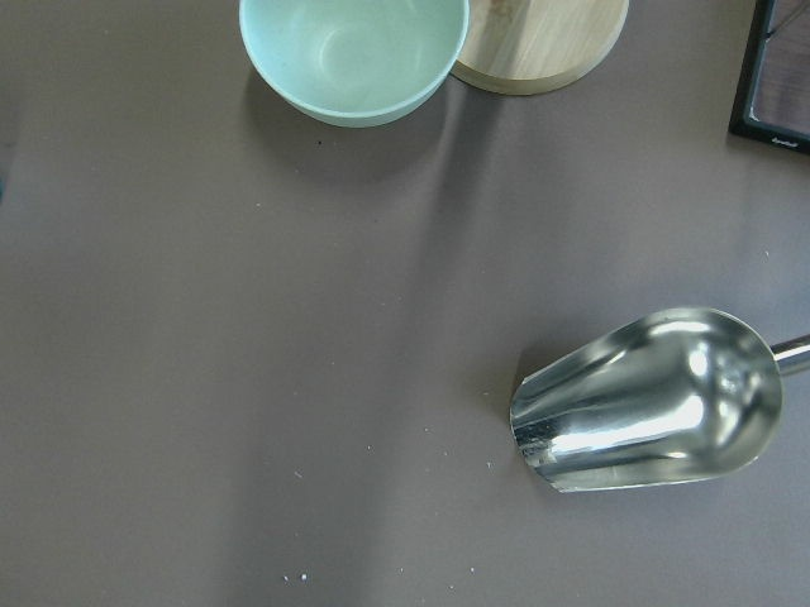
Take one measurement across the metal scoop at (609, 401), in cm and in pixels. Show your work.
Real size ≈ 15.1 cm
Edge pixels: (511, 410), (782, 386)
Size in the image = √((782 - 511)² + (410 - 386)²) = 272 px
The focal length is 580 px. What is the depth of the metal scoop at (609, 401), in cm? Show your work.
Distance = focal length · real size / size in the image = 580 · 15.1 / 272 = 32.2 cm
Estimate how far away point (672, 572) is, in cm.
35.3
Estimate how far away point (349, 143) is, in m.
0.391
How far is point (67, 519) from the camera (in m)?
0.361
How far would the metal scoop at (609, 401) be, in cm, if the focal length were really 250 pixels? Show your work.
Distance = focal length · real size / size in the image = 250 · 15.1 / 272 = 13.9 cm
